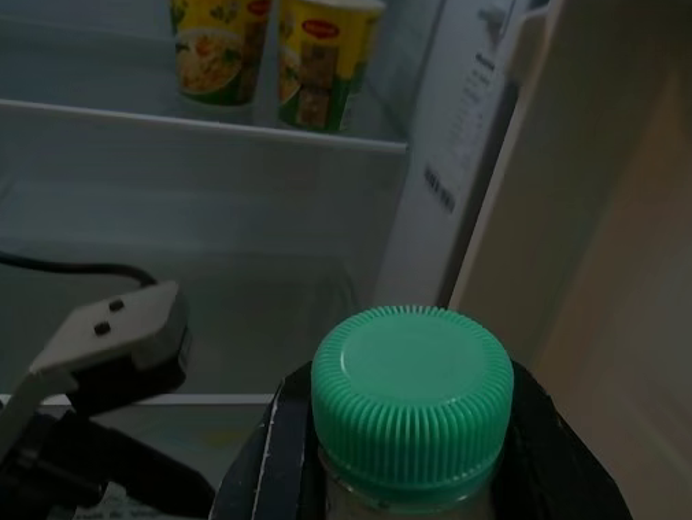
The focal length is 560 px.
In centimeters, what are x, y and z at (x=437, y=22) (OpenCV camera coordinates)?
(6.6, -17.1, 40.5)

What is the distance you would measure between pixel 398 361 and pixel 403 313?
0.039 ft

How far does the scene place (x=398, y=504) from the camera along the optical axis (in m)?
0.07

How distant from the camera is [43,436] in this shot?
206mm

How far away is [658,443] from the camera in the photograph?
23.5cm

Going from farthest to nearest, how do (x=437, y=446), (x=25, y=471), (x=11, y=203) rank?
(x=11, y=203)
(x=25, y=471)
(x=437, y=446)

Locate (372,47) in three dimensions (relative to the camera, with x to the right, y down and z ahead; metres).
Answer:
(0.019, -0.158, 0.417)

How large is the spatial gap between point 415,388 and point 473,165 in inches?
11.16

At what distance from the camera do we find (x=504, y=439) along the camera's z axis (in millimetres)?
76

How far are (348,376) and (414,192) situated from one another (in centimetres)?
37.1

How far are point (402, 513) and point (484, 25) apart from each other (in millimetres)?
324

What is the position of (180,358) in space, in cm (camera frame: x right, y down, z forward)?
(-6.3, 3.8, 21.0)

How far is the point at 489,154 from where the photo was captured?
0.32 meters

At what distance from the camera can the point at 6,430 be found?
0.20 meters

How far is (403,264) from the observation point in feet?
1.48

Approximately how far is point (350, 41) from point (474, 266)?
0.20m

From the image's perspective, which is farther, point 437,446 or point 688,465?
point 688,465

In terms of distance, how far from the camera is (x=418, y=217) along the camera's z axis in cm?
42.4

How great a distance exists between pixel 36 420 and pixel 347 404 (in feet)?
0.61

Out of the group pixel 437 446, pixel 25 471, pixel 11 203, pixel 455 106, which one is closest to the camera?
pixel 437 446

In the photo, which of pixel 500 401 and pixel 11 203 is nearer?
pixel 500 401

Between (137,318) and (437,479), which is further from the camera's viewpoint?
(137,318)

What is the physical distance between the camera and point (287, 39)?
411 millimetres
